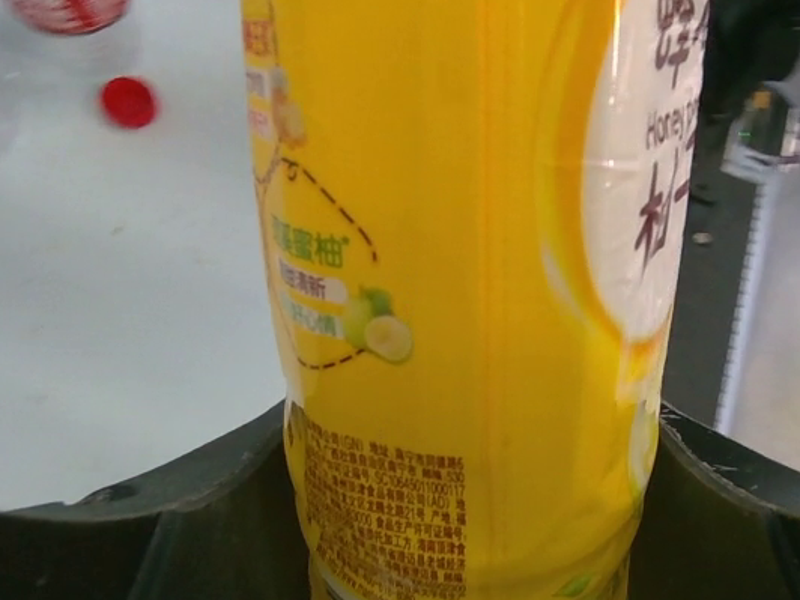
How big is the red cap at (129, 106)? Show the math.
Actual size ~ 3.3 cm
Edges: (129, 77), (129, 128)
Apparent size = 128 - 77 = 51 px
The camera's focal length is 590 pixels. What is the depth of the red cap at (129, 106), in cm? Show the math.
Depth = focal length * actual size / apparent size = 590 * 3.3 / 51 = 38.2 cm
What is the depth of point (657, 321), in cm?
8.1
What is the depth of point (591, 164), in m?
0.065
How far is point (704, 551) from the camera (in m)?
0.076
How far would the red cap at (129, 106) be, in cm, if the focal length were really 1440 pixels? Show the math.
Depth = focal length * actual size / apparent size = 1440 * 3.3 / 51 = 93.2 cm
